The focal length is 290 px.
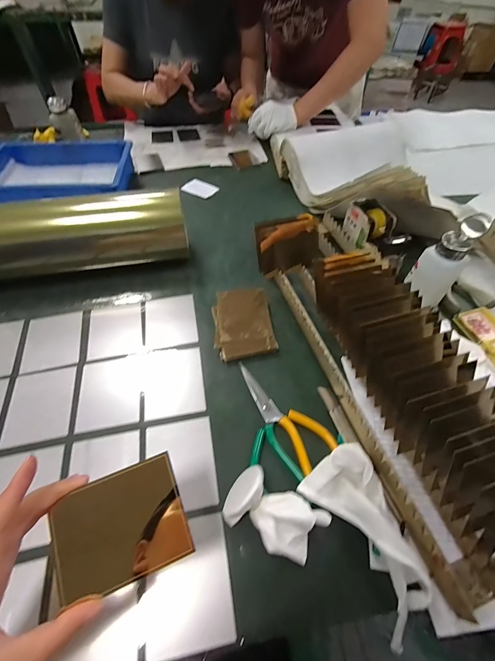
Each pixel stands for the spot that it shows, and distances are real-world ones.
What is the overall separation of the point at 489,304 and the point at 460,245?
0.14m

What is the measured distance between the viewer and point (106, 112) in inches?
82.69

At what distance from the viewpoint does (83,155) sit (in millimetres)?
716

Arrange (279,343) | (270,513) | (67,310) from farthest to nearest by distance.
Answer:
(67,310), (279,343), (270,513)

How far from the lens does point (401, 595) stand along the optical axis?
10.68 inches

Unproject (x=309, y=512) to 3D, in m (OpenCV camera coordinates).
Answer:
(0.062, 0.183, 0.293)

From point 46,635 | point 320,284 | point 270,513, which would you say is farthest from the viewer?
point 320,284

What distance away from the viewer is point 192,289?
51.3 centimetres

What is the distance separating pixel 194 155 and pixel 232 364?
0.64 meters

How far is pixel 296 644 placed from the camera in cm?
76.9

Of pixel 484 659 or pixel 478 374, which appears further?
pixel 484 659

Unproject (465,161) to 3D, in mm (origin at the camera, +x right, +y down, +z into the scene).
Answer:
(570, -439, 762)

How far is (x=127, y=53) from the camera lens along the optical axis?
33.83 inches

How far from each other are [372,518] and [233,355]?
0.812 ft

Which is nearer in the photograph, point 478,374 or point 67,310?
point 478,374

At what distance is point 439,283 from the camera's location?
1.413 ft

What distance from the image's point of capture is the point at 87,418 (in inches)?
15.33

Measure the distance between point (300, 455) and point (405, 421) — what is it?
0.12 m

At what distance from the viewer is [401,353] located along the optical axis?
323 mm

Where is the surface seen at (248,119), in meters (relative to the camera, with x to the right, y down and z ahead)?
(0.002, -0.590, 0.818)

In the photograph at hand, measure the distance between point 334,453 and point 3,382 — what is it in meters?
0.44

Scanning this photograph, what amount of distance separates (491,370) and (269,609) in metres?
0.41

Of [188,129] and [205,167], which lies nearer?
[205,167]
